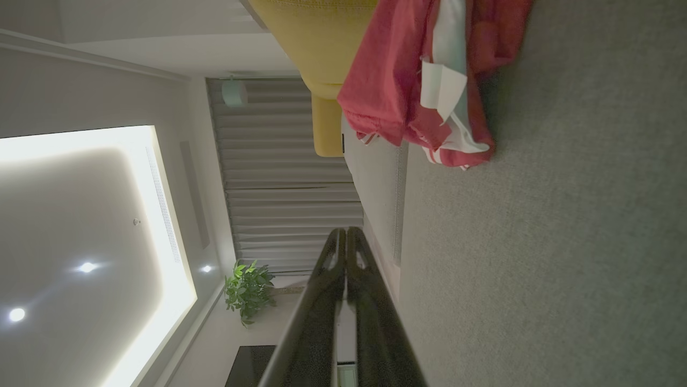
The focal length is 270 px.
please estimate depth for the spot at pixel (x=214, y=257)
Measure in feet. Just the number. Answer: 14.0
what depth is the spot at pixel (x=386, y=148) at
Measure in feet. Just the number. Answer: 2.2
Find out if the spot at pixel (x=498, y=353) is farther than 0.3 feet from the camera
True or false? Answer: True.
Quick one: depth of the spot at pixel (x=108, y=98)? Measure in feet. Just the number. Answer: 7.2
